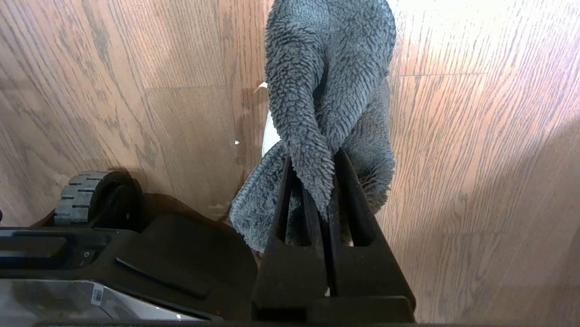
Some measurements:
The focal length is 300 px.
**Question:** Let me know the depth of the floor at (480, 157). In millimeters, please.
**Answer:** Around 522 millimeters.

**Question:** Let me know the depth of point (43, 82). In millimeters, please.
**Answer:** Around 462 millimeters.

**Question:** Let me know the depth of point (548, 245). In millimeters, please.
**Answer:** Around 607 millimeters.

